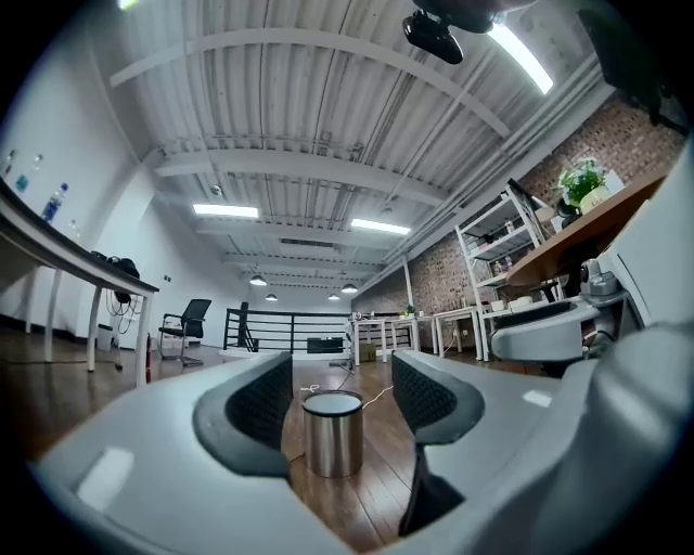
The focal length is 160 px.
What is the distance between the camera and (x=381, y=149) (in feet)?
6.619

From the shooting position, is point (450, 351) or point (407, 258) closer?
point (450, 351)

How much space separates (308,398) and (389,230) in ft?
9.783

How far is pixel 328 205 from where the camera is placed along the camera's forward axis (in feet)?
10.331

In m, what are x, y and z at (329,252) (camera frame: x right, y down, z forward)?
(-0.458, -0.579, 4.369)

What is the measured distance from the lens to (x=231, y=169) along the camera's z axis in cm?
179.1

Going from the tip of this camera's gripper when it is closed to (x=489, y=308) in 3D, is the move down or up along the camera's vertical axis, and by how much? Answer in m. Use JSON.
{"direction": "down", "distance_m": 0.437}

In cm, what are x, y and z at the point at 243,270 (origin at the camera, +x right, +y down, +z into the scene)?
(-405.6, -11.3, 583.9)

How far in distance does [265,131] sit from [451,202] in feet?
10.604

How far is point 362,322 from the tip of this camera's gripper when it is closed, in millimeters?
2667

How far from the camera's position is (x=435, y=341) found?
281.6cm

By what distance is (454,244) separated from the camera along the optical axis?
2.906 meters

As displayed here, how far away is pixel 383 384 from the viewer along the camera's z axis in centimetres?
142.5

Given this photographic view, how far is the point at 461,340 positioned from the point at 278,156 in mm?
4248

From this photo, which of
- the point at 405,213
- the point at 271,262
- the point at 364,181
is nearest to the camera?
the point at 364,181

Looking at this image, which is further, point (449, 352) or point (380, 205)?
point (380, 205)

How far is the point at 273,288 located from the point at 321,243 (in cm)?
311.5

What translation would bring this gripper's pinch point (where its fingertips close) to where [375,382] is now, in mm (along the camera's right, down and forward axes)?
(306, 1100, 1414)

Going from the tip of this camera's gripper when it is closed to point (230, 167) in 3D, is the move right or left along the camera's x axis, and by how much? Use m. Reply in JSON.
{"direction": "left", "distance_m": 1.620}

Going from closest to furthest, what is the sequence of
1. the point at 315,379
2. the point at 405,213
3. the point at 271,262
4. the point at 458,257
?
the point at 315,379, the point at 458,257, the point at 405,213, the point at 271,262

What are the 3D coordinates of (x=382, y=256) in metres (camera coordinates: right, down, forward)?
(1.214, -0.571, 5.373)

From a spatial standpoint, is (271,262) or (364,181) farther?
(271,262)

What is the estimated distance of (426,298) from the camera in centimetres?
355.7

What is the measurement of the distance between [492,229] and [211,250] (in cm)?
639.0

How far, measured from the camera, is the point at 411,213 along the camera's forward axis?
3320 millimetres

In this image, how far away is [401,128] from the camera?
66.55 inches

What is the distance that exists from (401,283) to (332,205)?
2914mm
